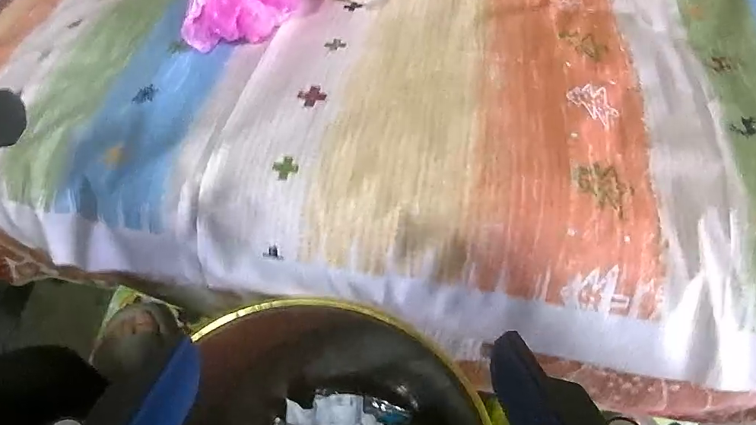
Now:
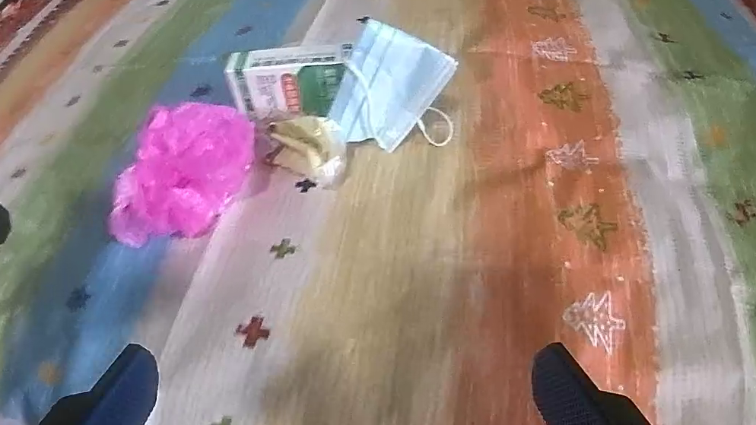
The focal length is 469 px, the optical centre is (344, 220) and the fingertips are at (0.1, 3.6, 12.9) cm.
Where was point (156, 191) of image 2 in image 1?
out of view
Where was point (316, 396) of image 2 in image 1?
[367, 136]
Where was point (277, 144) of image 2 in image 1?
out of view
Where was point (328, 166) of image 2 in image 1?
out of view
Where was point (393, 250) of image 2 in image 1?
[427, 46]
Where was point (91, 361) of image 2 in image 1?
[158, 137]
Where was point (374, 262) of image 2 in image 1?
[412, 53]
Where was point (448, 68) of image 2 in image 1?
out of view
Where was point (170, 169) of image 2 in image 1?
out of view
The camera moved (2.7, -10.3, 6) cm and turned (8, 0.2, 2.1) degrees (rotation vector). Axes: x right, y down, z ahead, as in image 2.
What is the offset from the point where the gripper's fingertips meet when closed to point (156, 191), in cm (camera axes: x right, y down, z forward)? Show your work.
Same point in image 1: out of view, so can't triangulate
Depth by eye ≈ 29.3 cm
Right of the camera ≈ -12.4 cm
Down from the camera ≈ -1.9 cm
Offset = (right, down, depth) − fingertips = (-12.4, -1.9, 29.3) − (0.1, 3.6, 12.9) = (-12.5, -5.5, 16.4) cm
Between the fingers? no
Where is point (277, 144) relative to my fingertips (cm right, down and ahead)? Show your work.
Same point in image 1: out of view, so can't triangulate
Depth by eye ≈ 33.6 cm
Right of the camera = (x − centre x) × depth / focal length = (277 − 344) × 33.6 / 469 = -4.8 cm
Down from the camera = (y − centre y) × depth / focal length = (144 − 220) × 33.6 / 469 = -5.4 cm
Offset = (right, down, depth) − fingertips = (-4.8, -5.4, 33.6) − (0.1, 3.6, 12.9) = (-4.9, -9.0, 20.7) cm
Between the fingers? no
